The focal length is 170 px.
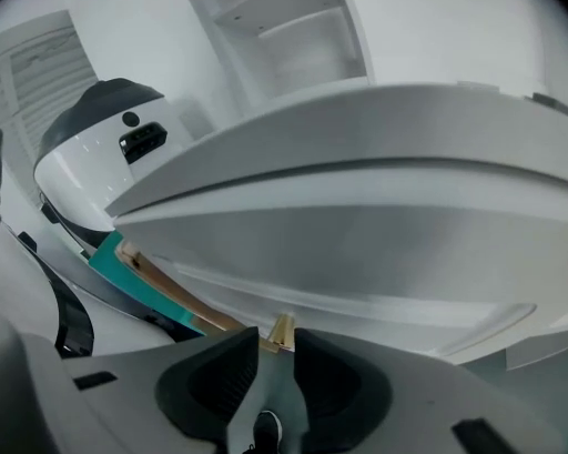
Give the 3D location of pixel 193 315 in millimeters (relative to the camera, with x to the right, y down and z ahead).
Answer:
(-283, 273, 432)

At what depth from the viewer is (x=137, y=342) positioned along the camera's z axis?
0.371m

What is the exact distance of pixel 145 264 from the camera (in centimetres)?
20.9

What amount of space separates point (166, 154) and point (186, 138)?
0.123 meters

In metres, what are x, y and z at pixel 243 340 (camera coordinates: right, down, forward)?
(-0.023, 0.064, 0.080)

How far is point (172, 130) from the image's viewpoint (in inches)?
18.43

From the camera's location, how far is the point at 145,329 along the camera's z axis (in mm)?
449

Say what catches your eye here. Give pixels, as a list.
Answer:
- long white panel (364, 249)

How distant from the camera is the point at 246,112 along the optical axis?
14.60 inches

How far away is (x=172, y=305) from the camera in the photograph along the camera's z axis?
37.5 cm

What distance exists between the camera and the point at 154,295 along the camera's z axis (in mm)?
330

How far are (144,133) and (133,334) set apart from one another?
66.7 cm

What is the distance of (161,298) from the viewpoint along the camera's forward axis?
0.346 meters
